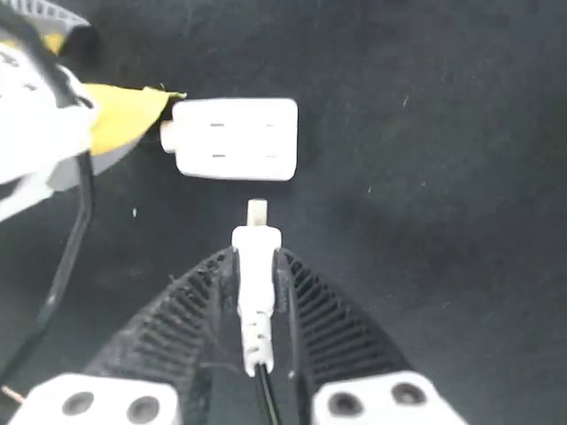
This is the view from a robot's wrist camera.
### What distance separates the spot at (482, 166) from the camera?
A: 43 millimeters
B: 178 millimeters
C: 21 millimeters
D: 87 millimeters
B

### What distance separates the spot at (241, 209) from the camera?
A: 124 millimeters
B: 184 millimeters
B

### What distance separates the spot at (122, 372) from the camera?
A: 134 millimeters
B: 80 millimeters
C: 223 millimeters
B

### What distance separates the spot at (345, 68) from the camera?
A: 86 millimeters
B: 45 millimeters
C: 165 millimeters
C

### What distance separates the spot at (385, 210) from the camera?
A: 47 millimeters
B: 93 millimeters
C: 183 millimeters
C

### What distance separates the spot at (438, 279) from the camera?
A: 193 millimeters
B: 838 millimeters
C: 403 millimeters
A

